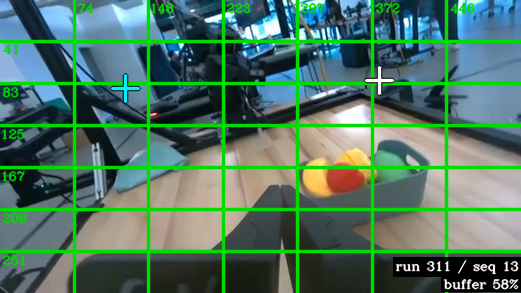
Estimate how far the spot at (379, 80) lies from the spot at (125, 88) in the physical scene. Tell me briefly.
That's roughly 15.2 feet.
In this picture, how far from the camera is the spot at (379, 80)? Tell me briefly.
Estimated at 11.4 feet.
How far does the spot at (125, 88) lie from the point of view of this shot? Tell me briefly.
The camera is 17.3 feet from the spot at (125, 88).
